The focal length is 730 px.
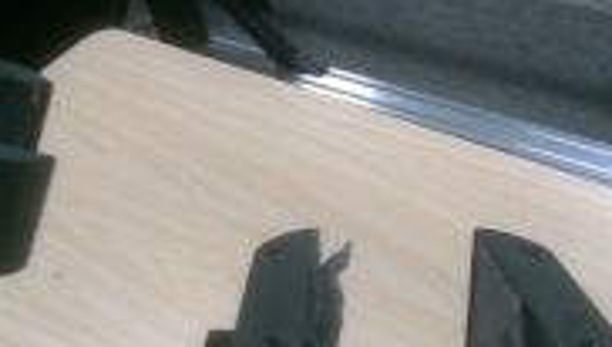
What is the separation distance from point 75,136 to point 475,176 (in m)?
0.287

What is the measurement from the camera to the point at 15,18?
133.8cm

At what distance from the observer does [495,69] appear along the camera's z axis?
146.5 centimetres

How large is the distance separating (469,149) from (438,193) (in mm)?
40

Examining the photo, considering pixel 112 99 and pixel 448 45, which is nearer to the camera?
pixel 112 99

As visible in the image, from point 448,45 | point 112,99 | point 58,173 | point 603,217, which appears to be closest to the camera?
point 603,217

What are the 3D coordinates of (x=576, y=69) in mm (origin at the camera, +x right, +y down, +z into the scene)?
(521, -198, 1411)

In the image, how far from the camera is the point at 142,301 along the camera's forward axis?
415mm

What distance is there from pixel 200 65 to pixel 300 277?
0.494 meters

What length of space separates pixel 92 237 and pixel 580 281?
0.950ft

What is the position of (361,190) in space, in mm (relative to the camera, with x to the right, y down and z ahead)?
(34, 11, 442)

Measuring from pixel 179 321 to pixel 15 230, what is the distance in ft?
0.928

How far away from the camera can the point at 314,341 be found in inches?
3.06

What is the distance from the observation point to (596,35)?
1.463m

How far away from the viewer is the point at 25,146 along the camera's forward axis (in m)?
0.179

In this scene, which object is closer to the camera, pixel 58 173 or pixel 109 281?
pixel 109 281

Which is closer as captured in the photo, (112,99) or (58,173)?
(58,173)

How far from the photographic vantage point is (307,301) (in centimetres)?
8.4

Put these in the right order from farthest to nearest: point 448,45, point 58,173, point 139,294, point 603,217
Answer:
point 448,45
point 58,173
point 139,294
point 603,217

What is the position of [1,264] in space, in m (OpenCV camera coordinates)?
(-0.053, 0.016, 0.127)

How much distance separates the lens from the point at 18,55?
136.5 cm

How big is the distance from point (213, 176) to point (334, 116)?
0.090 metres

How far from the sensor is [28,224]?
12.9 centimetres
